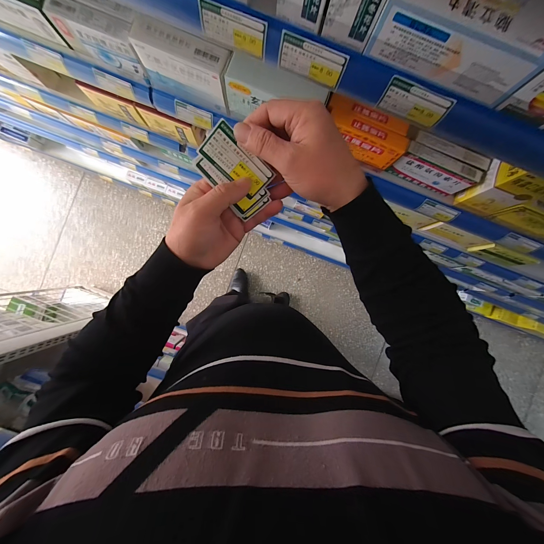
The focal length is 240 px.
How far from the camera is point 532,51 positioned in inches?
7.80

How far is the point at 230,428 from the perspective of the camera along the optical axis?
186mm

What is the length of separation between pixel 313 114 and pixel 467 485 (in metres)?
0.297

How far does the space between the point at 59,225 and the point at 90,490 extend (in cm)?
160.7

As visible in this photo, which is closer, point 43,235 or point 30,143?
point 30,143

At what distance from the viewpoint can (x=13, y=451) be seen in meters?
0.202

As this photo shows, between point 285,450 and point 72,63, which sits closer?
point 285,450

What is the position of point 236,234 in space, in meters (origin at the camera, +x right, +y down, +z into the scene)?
(-0.042, -0.046, 0.292)

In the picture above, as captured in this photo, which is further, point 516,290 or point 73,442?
point 516,290

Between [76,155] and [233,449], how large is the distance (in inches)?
63.59

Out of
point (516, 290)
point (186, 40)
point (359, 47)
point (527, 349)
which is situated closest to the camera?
point (359, 47)

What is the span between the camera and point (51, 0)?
0.354 metres

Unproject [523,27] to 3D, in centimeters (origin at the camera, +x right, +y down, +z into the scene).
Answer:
(20.1, -19.6, 19.4)

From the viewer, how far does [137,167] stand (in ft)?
3.437

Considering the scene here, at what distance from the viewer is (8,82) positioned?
643 millimetres

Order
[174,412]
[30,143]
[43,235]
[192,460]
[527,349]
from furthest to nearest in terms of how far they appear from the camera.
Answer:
[527,349] > [43,235] > [30,143] > [174,412] > [192,460]

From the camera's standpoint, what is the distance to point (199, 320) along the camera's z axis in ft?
1.938

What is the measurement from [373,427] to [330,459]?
44 millimetres

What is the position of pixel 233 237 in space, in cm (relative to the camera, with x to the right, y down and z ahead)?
(-4.6, -4.1, 29.2)

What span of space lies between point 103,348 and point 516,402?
243.1cm

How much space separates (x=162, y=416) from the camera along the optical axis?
0.193 meters

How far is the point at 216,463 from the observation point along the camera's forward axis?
0.532ft

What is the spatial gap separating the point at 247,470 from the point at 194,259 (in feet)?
0.622
